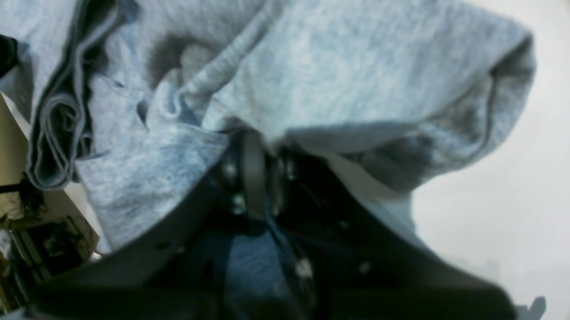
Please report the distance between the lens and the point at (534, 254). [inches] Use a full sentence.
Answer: In camera coordinates, the point at (534, 254) has a depth of 3 inches.
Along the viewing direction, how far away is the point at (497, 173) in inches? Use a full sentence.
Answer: From where the picture was taken, the point at (497, 173) is about 3 inches away.
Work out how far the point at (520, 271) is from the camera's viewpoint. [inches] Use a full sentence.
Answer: Seen from the camera, the point at (520, 271) lies at a depth of 3 inches.
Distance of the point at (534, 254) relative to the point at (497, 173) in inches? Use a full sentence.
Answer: The vector from the point at (497, 173) to the point at (534, 254) has a length of 1 inch.
